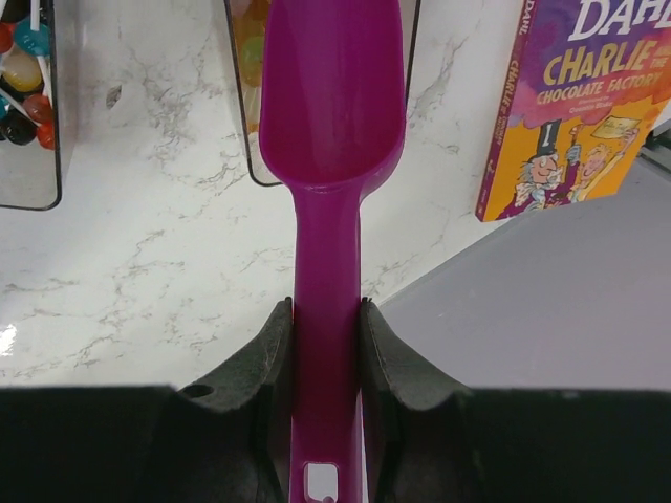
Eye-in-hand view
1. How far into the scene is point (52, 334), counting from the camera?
30.3 cm
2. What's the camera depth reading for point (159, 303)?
31.3 cm
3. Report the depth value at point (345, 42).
16.4 cm
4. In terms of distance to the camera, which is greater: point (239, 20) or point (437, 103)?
point (437, 103)
